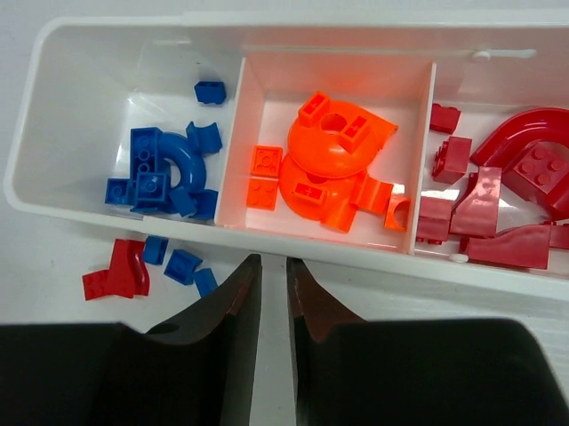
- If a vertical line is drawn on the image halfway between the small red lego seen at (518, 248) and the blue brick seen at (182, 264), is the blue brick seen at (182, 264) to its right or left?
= left
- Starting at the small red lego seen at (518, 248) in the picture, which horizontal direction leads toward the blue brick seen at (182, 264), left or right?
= left
